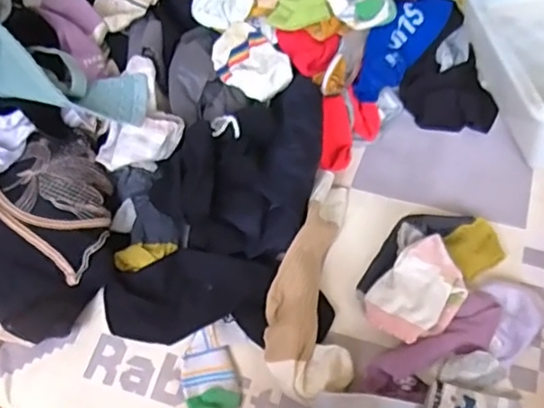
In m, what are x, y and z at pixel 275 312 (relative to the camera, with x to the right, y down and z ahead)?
(0.003, 0.102, 0.547)

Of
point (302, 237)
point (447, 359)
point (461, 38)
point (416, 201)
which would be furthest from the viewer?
point (461, 38)

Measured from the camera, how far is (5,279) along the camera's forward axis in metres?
0.555

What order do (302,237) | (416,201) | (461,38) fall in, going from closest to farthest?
(302,237) < (416,201) < (461,38)

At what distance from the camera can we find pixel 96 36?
0.632 metres

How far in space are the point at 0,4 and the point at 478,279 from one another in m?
0.595

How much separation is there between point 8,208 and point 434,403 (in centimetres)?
43.3

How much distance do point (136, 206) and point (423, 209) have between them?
0.315m

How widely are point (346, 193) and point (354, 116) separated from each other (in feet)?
0.336

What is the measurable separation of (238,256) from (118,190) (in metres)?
0.150

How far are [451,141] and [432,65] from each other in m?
0.097

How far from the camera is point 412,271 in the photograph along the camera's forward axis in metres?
0.548

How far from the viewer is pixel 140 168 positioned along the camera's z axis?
2.013ft

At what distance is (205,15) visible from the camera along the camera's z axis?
67.6 cm

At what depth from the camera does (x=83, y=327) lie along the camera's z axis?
58.0cm

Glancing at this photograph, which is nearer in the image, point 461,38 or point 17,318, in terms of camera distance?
point 17,318

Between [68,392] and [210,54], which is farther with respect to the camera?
[210,54]

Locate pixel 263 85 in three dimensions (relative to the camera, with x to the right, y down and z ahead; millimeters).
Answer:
(-9, -130, 640)

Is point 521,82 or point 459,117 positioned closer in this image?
point 521,82

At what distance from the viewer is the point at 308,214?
0.586 m

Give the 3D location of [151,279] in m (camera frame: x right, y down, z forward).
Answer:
(-0.121, 0.076, 0.581)

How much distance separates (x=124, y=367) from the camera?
559mm

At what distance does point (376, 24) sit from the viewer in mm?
663
